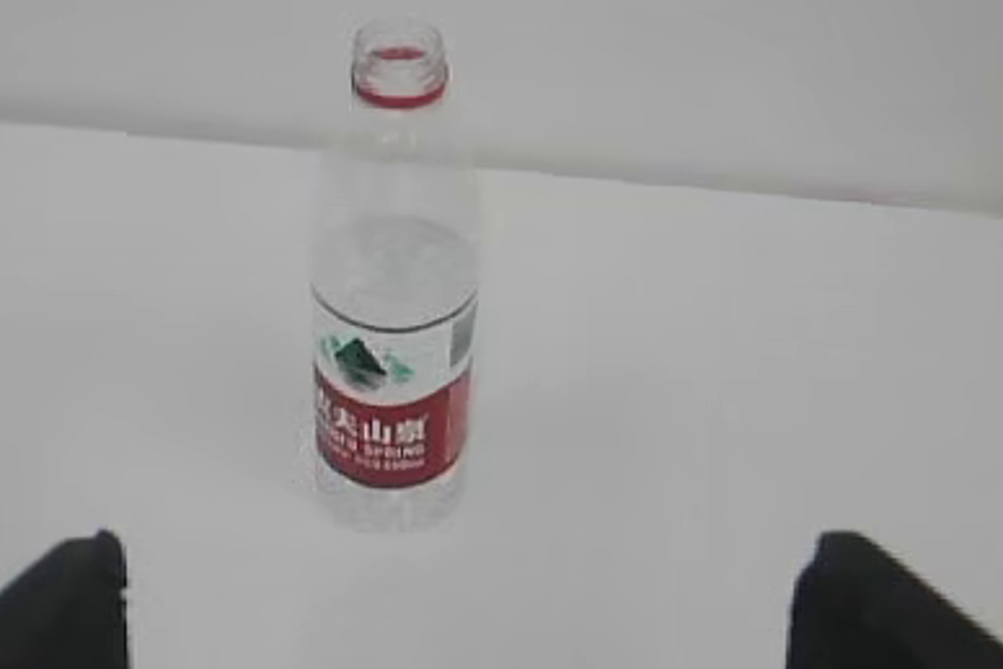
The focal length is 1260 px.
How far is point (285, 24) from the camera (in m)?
0.686
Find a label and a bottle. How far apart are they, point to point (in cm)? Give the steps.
Label: pixel (391, 386), depth ≈ 45.8 cm
Bottle: pixel (396, 218), depth ≈ 42.6 cm
Offset in the image plane ≈ 5.9 cm
Depth offset = 45.8 - 42.6 = 3.2 cm
Straight-line distance = sqrt(offset in the image plane^2 + depth offset^2) = sqrt(5.9^2 + 3.2^2) = 6.7 cm
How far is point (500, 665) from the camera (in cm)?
48.1
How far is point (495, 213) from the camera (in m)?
0.690
